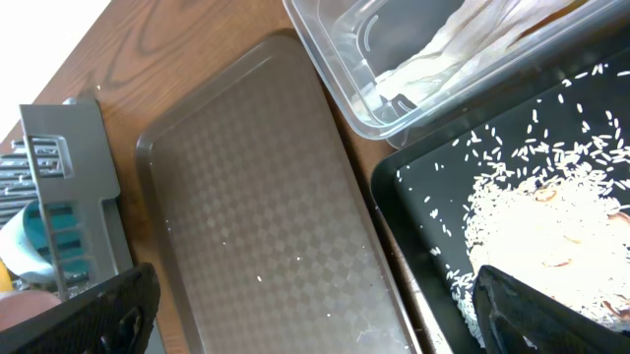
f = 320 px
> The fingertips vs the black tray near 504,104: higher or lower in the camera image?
lower
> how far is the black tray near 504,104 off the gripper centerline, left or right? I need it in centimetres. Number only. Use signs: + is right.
+14.2
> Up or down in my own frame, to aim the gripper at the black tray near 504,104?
up
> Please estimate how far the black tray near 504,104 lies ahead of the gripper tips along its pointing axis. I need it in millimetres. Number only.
166
